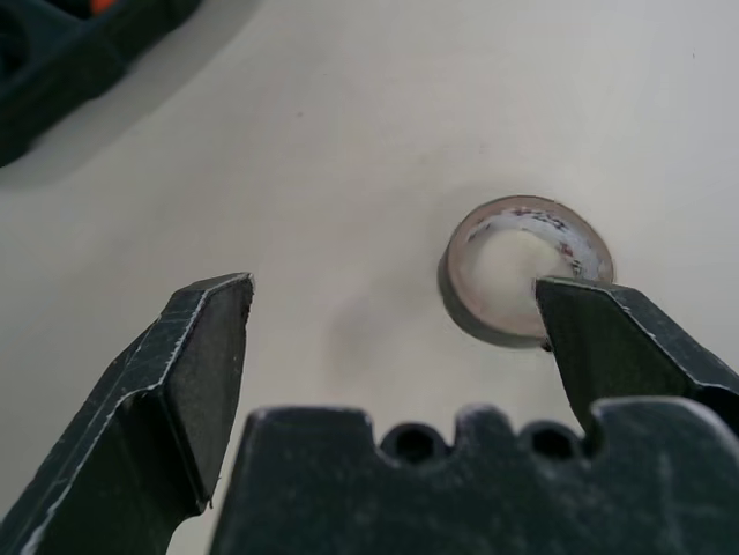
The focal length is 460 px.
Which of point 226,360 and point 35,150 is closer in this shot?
point 226,360

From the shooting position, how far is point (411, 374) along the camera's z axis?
0.144 meters

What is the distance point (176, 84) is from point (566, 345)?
16.4cm

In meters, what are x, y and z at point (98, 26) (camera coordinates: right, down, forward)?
(-0.089, -0.083, 0.151)

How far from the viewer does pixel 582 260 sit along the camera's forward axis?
15.6cm

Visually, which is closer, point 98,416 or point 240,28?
point 98,416

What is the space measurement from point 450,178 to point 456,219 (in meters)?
0.016

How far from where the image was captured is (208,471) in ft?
0.228

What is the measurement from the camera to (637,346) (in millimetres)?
68

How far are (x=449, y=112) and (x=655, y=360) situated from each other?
135 mm

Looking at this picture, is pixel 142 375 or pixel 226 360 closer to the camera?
pixel 142 375

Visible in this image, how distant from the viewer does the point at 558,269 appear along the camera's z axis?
15.9 centimetres

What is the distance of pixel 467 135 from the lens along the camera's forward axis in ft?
0.572

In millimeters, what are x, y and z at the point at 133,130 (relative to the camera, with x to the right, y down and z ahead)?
(-85, -53, 168)

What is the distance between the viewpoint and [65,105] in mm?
160

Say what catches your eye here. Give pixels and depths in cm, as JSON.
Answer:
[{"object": "small grey tape roll", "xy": [525, 272], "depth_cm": 15.8}]

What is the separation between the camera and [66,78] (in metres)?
0.154
